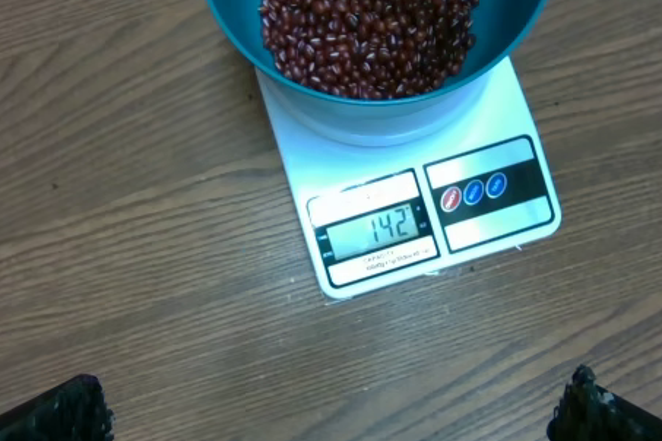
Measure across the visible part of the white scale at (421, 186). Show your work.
Real span ≈ 15.2 cm
Edges: (291, 188), (531, 116)
Span in the image = √((531 − 291)² + (188 − 116)²) = 251 px
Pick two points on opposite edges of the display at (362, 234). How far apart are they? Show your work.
Real span ≈ 5.1 cm
Edges: (332, 244), (414, 219)
Span in the image = √((414 − 332)² + (244 − 219)²) = 86 px
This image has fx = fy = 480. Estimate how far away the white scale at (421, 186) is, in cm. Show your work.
Depth = focal length × real span / span in the image = 480 × 15.2 / 251 = 29.1 cm
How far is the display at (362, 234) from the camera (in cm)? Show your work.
Depth = focal length × real span / span in the image = 480 × 5.1 / 86 = 28.5 cm
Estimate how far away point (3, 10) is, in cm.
32.4
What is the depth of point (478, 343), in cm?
29.0
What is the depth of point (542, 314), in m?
0.292
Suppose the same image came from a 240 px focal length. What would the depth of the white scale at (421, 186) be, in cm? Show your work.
Depth = focal length × real span / span in the image = 240 × 15.2 / 251 = 14.5 cm
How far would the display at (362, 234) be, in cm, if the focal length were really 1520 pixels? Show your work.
Depth = focal length × real span / span in the image = 1520 × 5.1 / 86 = 90.1 cm
